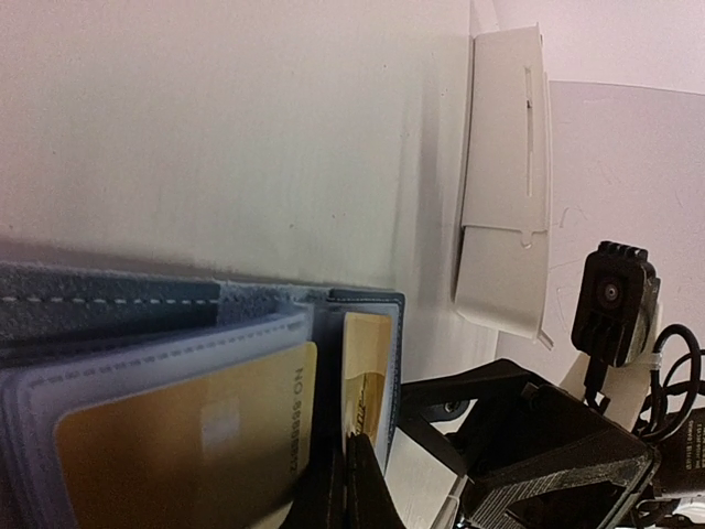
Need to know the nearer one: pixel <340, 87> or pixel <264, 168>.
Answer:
Pixel <264, 168> is the nearer one.
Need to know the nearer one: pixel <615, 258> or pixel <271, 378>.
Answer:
Pixel <271, 378> is the nearer one.
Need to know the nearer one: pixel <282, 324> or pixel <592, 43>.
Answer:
Pixel <282, 324> is the nearer one.
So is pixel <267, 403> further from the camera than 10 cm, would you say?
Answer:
no
